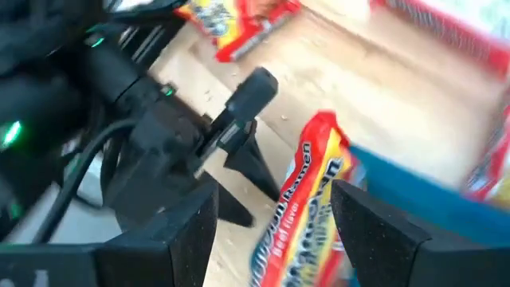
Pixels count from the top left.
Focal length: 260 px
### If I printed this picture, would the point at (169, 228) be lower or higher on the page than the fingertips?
lower

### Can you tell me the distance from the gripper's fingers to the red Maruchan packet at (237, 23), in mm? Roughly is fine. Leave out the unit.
269

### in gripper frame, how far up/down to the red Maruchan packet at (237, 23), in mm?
up by 83

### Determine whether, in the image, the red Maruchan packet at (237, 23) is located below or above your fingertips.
above

